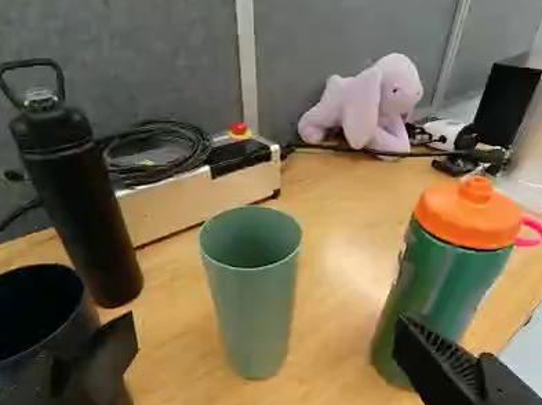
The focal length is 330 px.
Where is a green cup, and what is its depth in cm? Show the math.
Location: (248, 245)
Opposite edges: (251, 207), (251, 378)
Size in pixels = 378 − 207 = 171 px
Actual size ≈ 17.3 cm
Distance from the camera = focal length × actual size ÷ size in pixels = 330 × 17.3 ÷ 171 = 33.4 cm
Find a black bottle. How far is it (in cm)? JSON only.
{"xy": [53, 132], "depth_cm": 30.1}
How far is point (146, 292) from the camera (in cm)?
44.8
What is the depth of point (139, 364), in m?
0.363
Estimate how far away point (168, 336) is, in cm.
39.0
